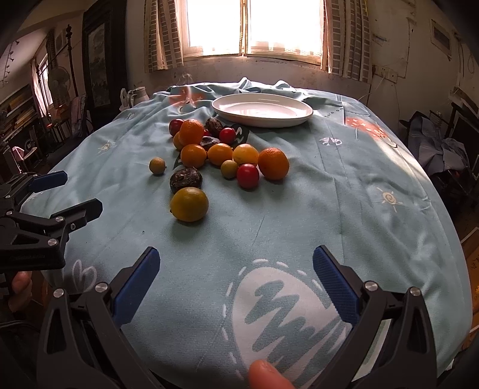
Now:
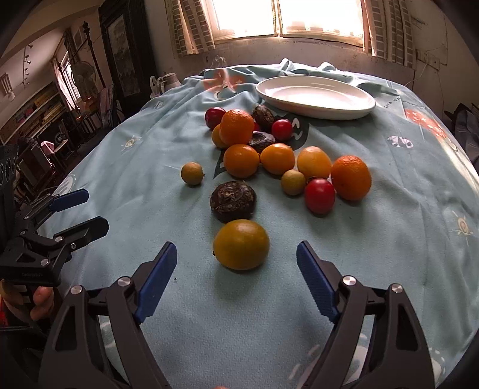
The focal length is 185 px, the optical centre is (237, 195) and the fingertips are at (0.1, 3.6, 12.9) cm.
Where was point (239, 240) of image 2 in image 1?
[186, 197]
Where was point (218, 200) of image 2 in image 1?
[175, 179]
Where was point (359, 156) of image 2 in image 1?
[283, 150]
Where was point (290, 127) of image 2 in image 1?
[233, 133]
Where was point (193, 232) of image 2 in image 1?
[157, 203]
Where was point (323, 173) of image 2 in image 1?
[251, 161]
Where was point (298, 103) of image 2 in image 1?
[244, 115]
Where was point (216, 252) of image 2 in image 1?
[172, 209]
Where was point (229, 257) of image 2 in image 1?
[180, 211]
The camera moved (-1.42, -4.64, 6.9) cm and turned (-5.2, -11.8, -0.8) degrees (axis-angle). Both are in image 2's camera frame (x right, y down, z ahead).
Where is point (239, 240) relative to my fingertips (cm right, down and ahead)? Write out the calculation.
Match in image 1: (186, 197)
Lens distortion: small
With the camera's turn undone = (186, 197) rotated by (5.2, 11.8, 0.8) degrees = (225, 180)
Shift in y = 180 - 240 = -60 px
Pixels from centre = 180 - 195 = -15 px
Depth = (focal length * move down - pixels from centre * move ahead) / shift = (185 * (-4.64) - (-15) * 6.9) / (-60) = (-858.4 - (-103.5)) / (-60) = -754.9 / (-60) = 12.6 cm
Right of the camera = (x - centre x) * depth / focal length = (239 - 237) * 12.6 / 185 = 0.1 cm
Down from the camera = (y - centre y) * depth / focal length = (240 - 195) * 12.6 / 185 = 3.1 cm
From the fingertips = (right, down, depth) - fingertips = (0.1, 3.1, 12.6) - (0.1, 3.6, 12.9) = (0.0, -0.5, -0.3) cm
Would closing now pinch that exact spot? yes
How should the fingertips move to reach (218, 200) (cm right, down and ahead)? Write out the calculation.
Match in image 1: (175, 179)
Lens distortion: small
With the camera's turn undone = (175, 179) rotated by (5.2, 11.8, 0.8) degrees = (215, 162)
Shift in y = 162 - 200 = -38 px
Pixels from centre = 162 - 195 = -33 px
Depth = (focal length * move down - pixels from centre * move ahead) / shift = (185 * (-4.64) - (-33) * 6.9) / (-38) = (-858.4 - (-227.7)) / (-38) = -630.7 / (-38) = 16.6 cm
Right of the camera = (x - centre x) * depth / focal length = (218 - 237) * 16.6 / 185 = -1.7 cm
Down from the camera = (y - centre y) * depth / focal length = (200 - 195) * 16.6 / 185 = 0.4 cm
From the fingertips = (right, down, depth) - fingertips = (-1.7, 0.4, 16.6) - (0.1, 3.6, 12.9) = (-1.8, -3.2, 3.7) cm
Would closing now pinch that exact spot? no
